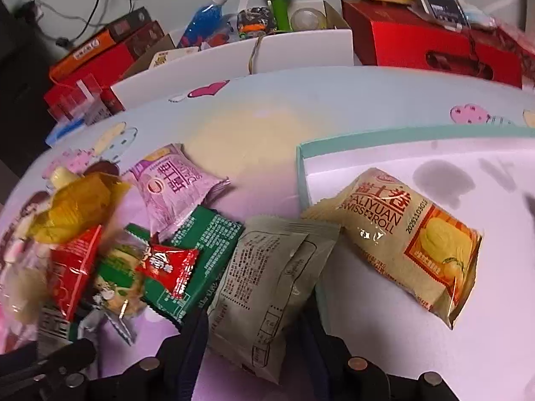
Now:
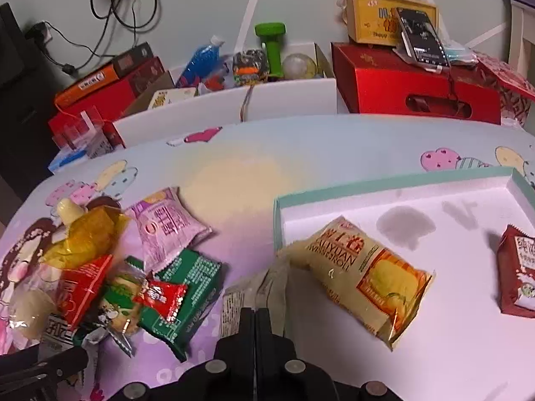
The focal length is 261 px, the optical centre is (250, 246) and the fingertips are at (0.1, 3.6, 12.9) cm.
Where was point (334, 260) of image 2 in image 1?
[374, 220]
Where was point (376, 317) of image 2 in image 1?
[430, 288]
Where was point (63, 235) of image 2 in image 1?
[46, 206]
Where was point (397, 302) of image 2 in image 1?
[455, 269]
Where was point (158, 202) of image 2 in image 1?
[161, 158]
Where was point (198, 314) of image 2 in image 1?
[214, 286]
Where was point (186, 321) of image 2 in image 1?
[197, 296]
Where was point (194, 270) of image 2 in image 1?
[208, 231]
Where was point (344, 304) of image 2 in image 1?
[390, 273]
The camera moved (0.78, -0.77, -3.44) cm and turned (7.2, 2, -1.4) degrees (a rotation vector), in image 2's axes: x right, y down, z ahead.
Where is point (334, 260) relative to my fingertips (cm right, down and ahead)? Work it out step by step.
Same point in image 1: (374, 220)
Lens distortion: too large to triangulate
Depth: about 16.3 cm
Right of the camera: about 5.4 cm
Down from the camera: about 0.9 cm
From the fingertips = (right, down, depth) - fingertips = (5.4, 0.9, 16.3) - (0.1, 3.6, 12.9) = (5.3, -2.7, 3.4) cm
If I closed now, would that point be between the fingertips? no
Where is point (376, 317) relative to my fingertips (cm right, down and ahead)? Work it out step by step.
Same point in image 1: (430, 288)
Lens distortion: too large to triangulate
Depth: about 14.0 cm
Right of the camera: about 7.6 cm
Down from the camera: about 4.3 cm
From the fingertips = (right, down, depth) - fingertips = (7.6, 4.3, 14.0) - (0.1, 3.6, 12.9) = (7.5, 0.7, 1.1) cm
If I closed now, would that point be between the fingertips? no
